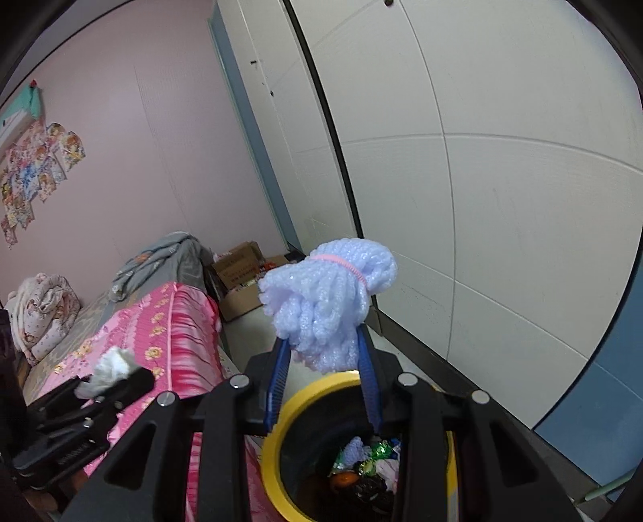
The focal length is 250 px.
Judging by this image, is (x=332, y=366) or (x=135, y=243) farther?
(x=135, y=243)

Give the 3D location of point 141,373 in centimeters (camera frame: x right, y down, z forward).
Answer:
(-12.4, 6.9, 12.6)

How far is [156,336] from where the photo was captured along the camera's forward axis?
0.53 m

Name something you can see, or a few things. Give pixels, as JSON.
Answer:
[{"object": "white wad", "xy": [111, 368]}]

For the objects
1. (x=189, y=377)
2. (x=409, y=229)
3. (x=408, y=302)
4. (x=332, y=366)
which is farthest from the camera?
(x=408, y=302)

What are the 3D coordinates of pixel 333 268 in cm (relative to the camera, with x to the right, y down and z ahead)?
(0.5, -0.2, 11.6)

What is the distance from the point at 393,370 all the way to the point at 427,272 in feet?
1.80

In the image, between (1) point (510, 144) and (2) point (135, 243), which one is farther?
(2) point (135, 243)

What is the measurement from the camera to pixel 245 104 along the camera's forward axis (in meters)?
1.18

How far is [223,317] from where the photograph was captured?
4.992 feet

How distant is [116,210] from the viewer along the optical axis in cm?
126.0

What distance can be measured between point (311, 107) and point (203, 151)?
44.78 inches

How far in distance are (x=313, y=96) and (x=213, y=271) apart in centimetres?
124.3

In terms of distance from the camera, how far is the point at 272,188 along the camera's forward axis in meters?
1.52

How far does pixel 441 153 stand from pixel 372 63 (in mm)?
248

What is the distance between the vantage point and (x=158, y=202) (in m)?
1.41

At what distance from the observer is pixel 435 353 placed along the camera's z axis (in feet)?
2.32

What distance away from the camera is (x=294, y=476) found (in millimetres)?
300
